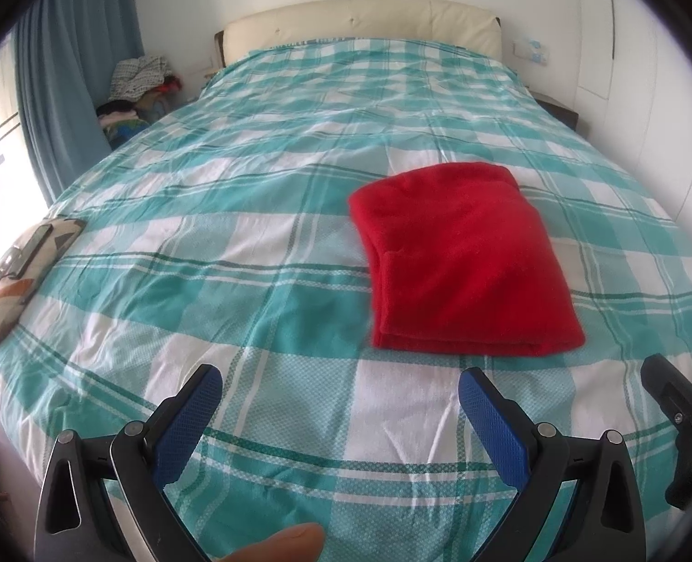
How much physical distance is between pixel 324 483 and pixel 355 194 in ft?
0.891

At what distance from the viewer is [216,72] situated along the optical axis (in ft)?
4.190

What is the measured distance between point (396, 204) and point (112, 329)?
1.104ft

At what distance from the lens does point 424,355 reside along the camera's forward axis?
0.653ft

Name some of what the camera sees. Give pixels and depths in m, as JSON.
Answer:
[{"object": "red cloth", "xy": [464, 263], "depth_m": 0.205}, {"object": "bed", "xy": [250, 239], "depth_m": 0.309}]

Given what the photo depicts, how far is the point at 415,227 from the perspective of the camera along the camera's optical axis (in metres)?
0.247

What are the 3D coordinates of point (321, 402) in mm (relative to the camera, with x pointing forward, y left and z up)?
(186, 17, -85)

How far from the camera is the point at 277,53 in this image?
1.119 m

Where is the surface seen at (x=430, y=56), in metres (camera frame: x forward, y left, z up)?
(0.997, -0.412, 1.086)

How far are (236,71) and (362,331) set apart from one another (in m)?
1.656

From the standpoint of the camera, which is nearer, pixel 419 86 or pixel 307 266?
pixel 307 266

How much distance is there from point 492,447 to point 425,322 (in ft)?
0.365

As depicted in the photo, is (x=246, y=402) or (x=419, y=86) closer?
(x=246, y=402)

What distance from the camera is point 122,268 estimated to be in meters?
0.290

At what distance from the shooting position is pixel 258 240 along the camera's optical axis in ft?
1.007

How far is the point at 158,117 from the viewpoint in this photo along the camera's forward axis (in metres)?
1.519

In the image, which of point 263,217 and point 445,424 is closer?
point 445,424

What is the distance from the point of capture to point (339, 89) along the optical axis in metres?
0.828
